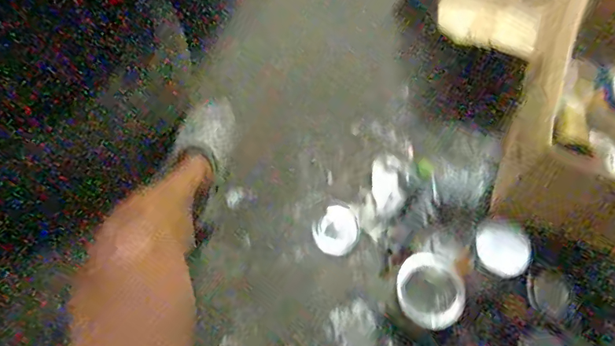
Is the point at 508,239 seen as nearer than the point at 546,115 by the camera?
Yes

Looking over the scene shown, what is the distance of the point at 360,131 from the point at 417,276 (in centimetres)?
38.0

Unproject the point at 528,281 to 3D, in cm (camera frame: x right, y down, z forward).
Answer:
(37.6, 18.5, 79.6)

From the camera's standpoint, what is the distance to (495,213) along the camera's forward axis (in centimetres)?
84.6

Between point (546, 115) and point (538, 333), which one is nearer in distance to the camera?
point (538, 333)

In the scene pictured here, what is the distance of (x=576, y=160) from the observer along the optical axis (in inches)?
31.36

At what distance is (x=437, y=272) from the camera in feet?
2.471

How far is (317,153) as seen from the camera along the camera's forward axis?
100.7 centimetres

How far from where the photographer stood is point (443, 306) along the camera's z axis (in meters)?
0.750

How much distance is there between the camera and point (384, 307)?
0.853 metres

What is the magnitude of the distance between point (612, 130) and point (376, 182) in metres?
0.417

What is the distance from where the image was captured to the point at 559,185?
0.807 metres

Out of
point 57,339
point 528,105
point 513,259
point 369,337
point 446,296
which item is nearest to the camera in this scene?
point 57,339

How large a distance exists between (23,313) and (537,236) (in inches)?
29.80

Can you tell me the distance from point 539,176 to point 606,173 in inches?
4.07

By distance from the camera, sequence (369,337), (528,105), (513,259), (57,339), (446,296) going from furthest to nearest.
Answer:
(528,105) → (369,337) → (446,296) → (513,259) → (57,339)

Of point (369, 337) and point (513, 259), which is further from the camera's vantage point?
point (369, 337)

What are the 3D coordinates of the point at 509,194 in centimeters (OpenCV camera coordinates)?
(36.3, 3.9, 84.4)

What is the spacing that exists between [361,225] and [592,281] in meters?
0.400

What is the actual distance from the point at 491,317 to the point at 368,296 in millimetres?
213

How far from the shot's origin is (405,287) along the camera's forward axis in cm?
75.4

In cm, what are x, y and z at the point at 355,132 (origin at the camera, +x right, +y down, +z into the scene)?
(10.7, -9.0, 103.7)

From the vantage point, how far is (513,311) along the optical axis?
2.609 ft
